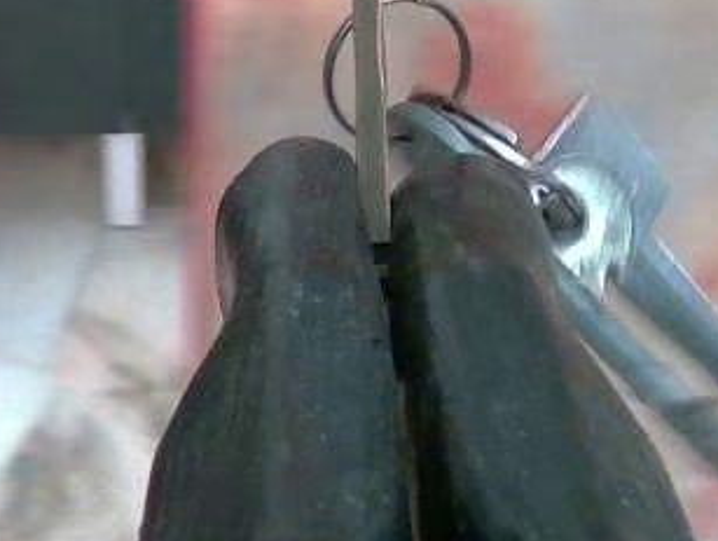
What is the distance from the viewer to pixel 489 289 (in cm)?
7.1

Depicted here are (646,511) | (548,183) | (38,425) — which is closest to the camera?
(646,511)

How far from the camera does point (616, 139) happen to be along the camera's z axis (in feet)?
0.557

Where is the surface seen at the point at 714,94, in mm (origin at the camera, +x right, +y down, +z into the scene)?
(66, -33, 178)

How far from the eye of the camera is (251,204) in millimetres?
88

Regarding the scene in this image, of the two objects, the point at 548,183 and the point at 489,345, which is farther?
the point at 548,183

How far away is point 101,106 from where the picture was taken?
2.896 feet

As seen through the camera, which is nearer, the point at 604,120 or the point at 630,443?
the point at 630,443

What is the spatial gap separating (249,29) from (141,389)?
909mm

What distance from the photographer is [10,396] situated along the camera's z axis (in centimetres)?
98.9

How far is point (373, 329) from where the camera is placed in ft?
0.228

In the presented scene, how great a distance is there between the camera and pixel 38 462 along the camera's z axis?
0.945m

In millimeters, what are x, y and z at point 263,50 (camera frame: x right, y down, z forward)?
(-15, -35, 149)

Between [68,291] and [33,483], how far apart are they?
0.800ft

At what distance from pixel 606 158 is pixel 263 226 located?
103 millimetres

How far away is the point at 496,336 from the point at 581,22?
10.7 centimetres

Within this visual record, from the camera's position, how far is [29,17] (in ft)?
2.651

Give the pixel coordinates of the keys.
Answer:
[581, 223]
